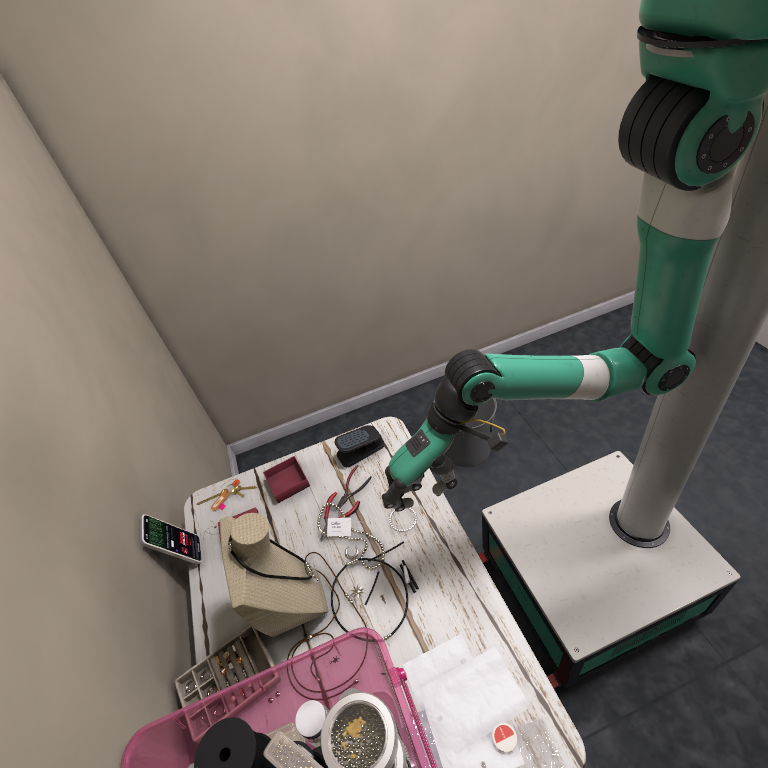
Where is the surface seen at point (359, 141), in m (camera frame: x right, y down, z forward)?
(-0.079, -0.777, 1.567)

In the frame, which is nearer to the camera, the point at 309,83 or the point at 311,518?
the point at 311,518

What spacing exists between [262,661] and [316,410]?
1.391 metres

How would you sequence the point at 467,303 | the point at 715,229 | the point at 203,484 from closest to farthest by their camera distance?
1. the point at 715,229
2. the point at 203,484
3. the point at 467,303

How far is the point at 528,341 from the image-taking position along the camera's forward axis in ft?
8.005

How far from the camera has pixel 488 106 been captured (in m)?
1.645

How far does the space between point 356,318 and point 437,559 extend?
1.198m

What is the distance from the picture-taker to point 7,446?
0.677 metres

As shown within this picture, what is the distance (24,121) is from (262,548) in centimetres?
122.0

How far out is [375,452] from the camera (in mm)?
1219

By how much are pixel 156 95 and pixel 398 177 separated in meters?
0.763

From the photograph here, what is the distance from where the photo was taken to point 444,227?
1.877 metres

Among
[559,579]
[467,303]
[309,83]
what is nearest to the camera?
[559,579]

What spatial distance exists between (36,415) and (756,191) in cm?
113.5

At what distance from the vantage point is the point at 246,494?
46.81 inches

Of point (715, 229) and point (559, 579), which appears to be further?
point (559, 579)

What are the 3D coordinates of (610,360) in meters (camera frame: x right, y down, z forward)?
(0.390, -0.040, 0.841)

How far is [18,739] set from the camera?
0.515 m

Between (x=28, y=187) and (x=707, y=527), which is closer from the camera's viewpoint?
(x=28, y=187)

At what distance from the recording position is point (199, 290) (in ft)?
5.533

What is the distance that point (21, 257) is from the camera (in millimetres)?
927

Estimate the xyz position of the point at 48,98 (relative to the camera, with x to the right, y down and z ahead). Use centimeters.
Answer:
(-84.6, -72.0, 123.3)

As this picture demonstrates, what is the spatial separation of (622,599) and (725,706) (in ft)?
1.432
